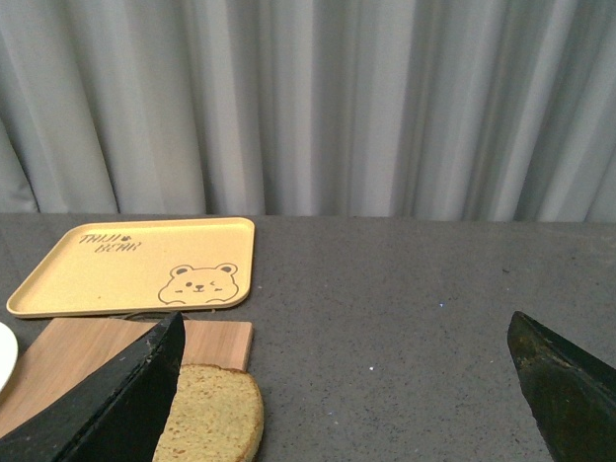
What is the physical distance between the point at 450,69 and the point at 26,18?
0.63 m

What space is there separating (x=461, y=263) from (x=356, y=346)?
247mm

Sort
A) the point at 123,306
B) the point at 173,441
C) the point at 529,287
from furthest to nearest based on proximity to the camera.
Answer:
the point at 529,287
the point at 123,306
the point at 173,441

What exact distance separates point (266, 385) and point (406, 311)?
0.20 metres

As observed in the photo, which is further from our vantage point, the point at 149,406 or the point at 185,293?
the point at 185,293

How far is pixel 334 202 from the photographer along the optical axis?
76.5 centimetres

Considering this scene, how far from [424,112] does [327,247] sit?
0.29 meters

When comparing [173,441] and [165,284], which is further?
[165,284]

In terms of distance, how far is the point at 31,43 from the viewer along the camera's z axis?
22.29 inches

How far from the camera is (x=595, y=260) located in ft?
1.97

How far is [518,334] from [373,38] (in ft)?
1.97

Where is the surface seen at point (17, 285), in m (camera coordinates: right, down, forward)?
(-0.412, 0.078, 0.549)

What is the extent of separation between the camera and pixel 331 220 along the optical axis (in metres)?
0.71

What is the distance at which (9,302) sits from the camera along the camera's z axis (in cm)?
49.8

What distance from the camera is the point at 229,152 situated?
684mm

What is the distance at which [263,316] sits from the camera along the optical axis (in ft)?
1.61

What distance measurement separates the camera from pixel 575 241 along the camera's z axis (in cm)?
64.9

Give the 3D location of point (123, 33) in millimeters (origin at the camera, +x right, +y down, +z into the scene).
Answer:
(-268, -288, 568)

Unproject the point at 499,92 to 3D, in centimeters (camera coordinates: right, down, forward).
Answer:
(31.1, -22.6, 63.8)

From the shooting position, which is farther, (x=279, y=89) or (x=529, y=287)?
(x=279, y=89)

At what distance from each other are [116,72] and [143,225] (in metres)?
0.25

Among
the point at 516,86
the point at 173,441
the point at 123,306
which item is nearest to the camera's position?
the point at 173,441

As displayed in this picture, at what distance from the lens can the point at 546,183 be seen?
703 millimetres
